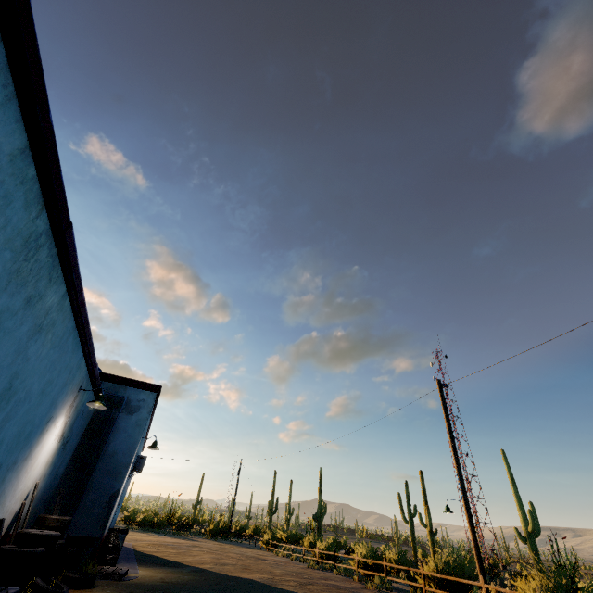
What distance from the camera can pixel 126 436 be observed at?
9500 millimetres

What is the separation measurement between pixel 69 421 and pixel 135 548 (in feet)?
44.5

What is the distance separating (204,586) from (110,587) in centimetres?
253

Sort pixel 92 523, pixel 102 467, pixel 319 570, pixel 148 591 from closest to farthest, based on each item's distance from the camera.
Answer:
pixel 148 591, pixel 92 523, pixel 102 467, pixel 319 570

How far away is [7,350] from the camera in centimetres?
367

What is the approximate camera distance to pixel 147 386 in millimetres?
10461

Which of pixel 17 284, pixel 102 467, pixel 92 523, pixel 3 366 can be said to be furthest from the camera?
pixel 102 467

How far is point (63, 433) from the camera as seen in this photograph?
711 cm

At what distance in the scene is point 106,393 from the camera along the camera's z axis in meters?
9.79

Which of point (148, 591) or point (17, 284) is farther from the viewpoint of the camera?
point (148, 591)

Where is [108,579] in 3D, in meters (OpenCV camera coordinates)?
(-4.79, 7.23, 7.57)

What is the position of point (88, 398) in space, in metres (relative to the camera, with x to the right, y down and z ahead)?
(-5.81, 2.86, 8.28)

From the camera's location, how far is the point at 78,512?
8133 mm

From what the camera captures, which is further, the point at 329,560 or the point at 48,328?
the point at 329,560

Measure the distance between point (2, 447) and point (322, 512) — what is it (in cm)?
4617

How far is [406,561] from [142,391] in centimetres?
2365

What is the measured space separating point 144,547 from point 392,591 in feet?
45.6

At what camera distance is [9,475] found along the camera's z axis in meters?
4.98

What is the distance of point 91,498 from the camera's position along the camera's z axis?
8398mm

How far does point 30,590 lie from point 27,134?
6.93 meters

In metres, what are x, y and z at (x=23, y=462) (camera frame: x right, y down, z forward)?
(-4.94, 3.01, 5.37)

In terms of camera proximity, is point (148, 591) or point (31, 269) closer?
point (31, 269)

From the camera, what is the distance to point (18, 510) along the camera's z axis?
595 cm
